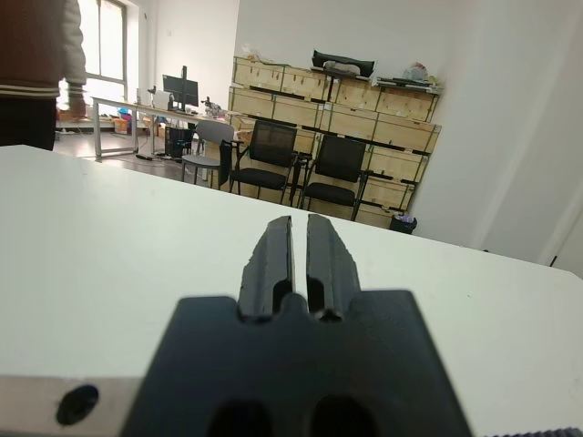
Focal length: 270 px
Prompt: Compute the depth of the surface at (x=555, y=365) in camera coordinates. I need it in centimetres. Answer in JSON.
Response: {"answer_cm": 28.9}

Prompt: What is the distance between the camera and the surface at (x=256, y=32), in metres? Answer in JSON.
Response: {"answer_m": 2.839}

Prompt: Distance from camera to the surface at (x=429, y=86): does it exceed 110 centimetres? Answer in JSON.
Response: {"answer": true}

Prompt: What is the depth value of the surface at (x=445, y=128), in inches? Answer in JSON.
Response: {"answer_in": 95.0}

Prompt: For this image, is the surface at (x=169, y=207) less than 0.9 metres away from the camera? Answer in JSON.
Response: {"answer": true}

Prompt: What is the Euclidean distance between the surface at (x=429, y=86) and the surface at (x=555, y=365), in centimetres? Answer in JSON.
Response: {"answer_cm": 292.9}

